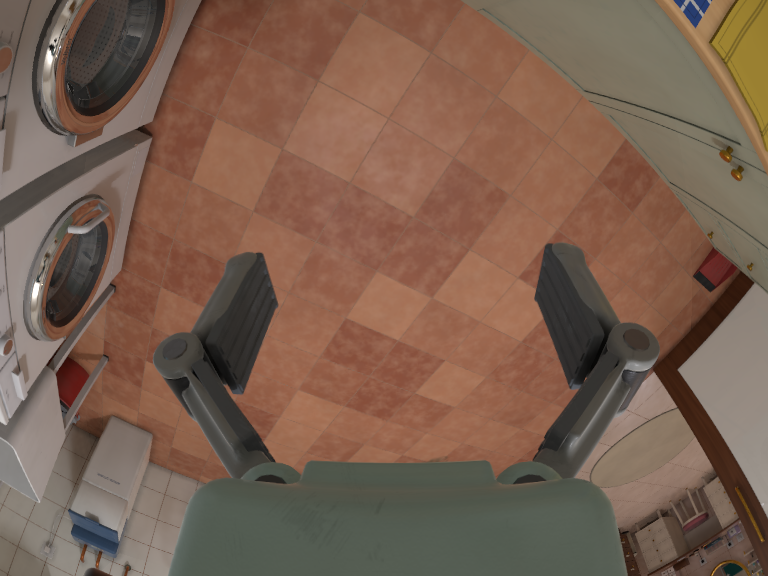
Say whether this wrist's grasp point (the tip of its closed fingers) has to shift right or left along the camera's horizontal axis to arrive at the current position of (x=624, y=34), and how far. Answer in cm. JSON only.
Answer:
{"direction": "right", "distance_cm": 38.9}

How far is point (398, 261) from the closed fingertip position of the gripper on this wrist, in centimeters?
130.1

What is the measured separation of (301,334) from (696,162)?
1.514 metres

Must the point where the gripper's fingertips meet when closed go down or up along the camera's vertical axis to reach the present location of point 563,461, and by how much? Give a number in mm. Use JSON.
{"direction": "down", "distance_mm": 42}

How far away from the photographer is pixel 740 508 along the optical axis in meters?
1.033

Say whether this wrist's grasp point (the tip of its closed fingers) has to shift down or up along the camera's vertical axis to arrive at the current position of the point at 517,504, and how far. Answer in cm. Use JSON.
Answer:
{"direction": "down", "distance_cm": 3.6}

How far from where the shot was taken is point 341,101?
1109 mm

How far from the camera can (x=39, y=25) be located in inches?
14.27

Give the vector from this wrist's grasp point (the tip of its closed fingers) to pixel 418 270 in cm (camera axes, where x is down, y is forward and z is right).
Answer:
(-6.0, 132.1, 12.2)

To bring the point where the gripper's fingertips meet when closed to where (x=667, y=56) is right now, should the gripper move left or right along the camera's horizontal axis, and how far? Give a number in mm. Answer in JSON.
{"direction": "right", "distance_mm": 433}

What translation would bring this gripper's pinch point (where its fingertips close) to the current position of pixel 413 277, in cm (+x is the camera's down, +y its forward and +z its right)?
(-3.4, 133.7, 10.4)

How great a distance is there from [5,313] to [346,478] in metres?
1.014

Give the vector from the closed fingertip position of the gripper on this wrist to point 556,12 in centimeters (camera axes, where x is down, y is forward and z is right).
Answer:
(-52.5, 43.7, 32.5)

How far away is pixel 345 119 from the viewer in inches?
44.96

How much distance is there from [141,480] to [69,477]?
0.517 metres

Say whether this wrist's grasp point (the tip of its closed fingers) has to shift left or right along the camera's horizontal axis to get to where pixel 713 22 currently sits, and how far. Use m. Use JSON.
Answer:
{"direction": "right", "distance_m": 0.399}

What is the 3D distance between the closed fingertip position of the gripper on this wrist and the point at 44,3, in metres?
0.751

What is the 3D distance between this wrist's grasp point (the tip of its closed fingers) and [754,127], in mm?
610

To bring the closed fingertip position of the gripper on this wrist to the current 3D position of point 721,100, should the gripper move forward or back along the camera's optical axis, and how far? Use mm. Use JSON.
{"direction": "forward", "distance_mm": 250}

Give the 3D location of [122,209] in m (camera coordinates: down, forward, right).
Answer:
(-0.273, 1.136, -0.909)
